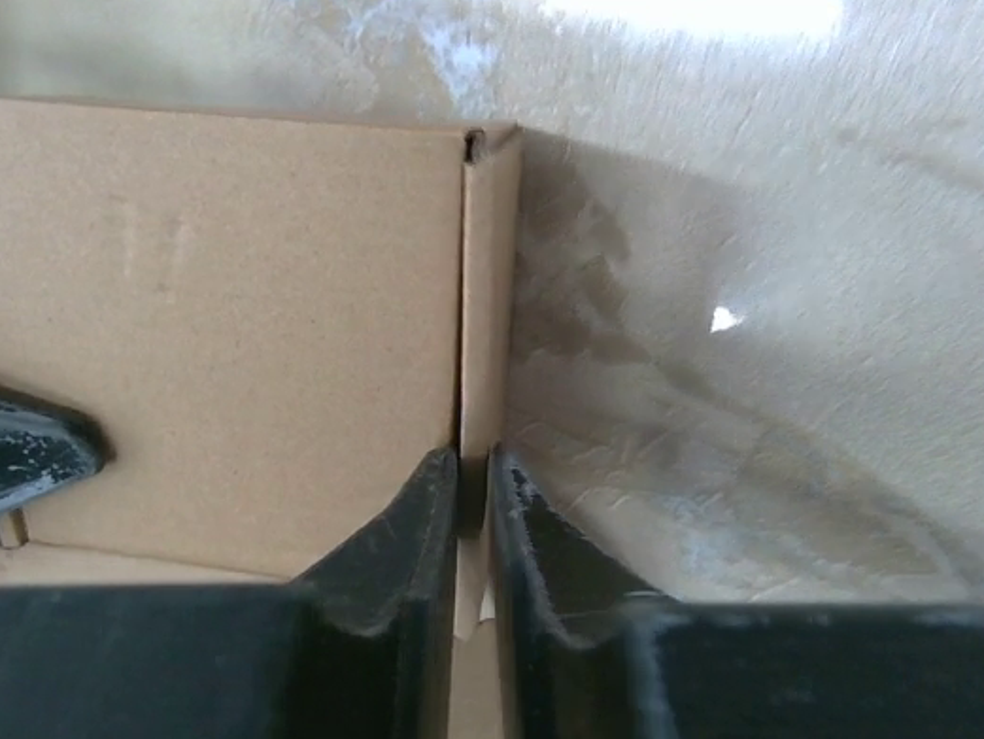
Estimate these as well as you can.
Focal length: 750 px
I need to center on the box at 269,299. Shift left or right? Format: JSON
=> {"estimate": "left"}
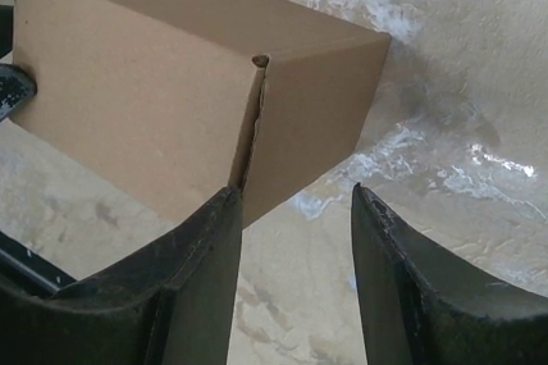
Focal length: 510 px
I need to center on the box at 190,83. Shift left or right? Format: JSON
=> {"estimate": "left"}
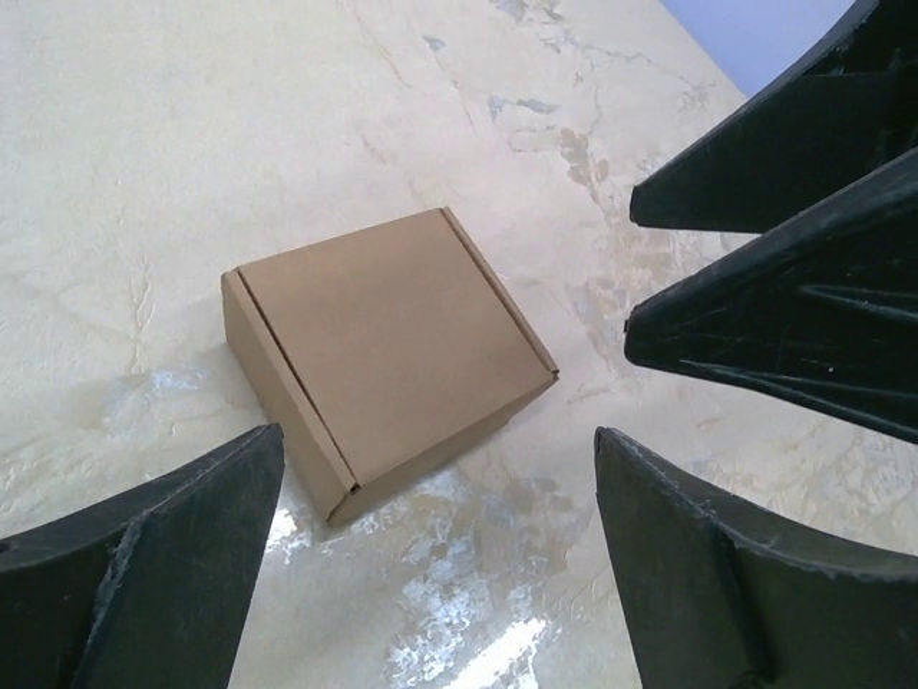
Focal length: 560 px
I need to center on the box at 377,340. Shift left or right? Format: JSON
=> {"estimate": "left"}
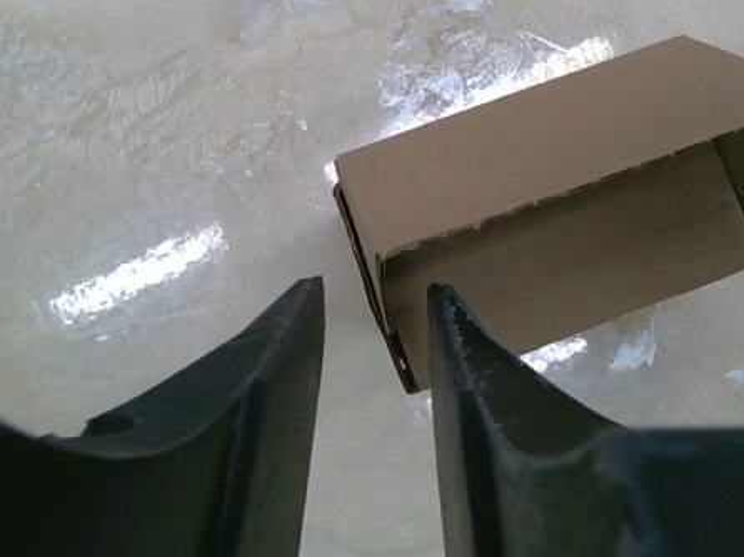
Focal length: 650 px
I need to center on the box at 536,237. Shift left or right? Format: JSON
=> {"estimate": "right"}
